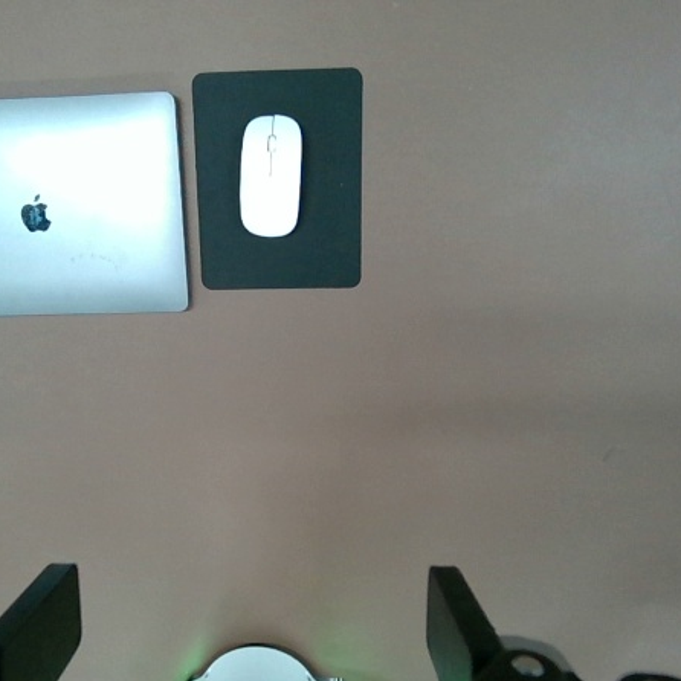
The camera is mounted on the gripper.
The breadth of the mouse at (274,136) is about 57 millimeters.
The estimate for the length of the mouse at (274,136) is 113 millimeters.
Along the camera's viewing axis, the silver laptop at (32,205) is 596 millimeters out.
